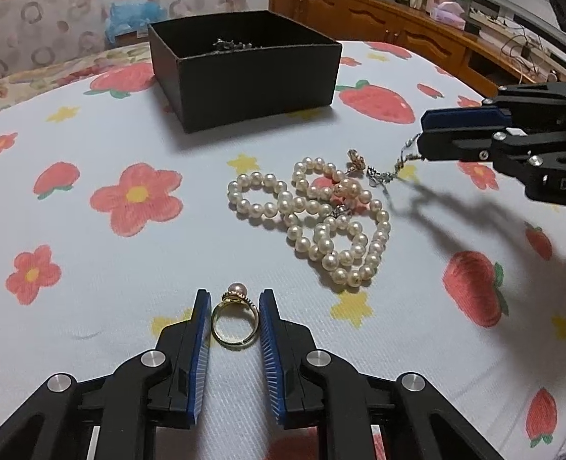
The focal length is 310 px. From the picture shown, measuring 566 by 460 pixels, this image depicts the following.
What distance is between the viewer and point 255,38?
280 mm

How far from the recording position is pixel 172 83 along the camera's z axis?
0.19m

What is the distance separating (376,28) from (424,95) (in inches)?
52.90

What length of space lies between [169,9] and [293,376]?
7.181ft

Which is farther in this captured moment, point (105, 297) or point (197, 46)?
point (197, 46)

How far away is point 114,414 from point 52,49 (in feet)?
7.08

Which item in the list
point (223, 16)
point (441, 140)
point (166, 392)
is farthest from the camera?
point (223, 16)

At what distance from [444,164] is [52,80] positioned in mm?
1277

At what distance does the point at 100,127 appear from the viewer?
20.2 cm

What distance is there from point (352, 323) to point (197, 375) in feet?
0.25

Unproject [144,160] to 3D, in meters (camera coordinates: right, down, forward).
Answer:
(-0.088, -0.045, 0.182)

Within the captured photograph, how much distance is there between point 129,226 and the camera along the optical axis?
0.15 meters

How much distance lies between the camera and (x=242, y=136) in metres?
0.21

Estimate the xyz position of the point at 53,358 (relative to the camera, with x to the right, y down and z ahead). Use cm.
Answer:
(-9.7, 5.8, 9.9)

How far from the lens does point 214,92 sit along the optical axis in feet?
0.62

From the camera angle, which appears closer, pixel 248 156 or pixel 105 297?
pixel 105 297

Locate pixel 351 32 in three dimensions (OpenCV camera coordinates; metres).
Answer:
(0.416, -1.067, 1.426)

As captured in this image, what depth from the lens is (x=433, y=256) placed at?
16.2cm

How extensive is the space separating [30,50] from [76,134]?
1.95 m

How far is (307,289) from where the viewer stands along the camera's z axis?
141mm

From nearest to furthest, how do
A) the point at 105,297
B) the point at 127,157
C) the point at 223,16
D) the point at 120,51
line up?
1. the point at 105,297
2. the point at 127,157
3. the point at 223,16
4. the point at 120,51

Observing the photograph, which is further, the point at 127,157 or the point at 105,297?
the point at 127,157

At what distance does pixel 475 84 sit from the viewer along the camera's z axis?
1.00 m
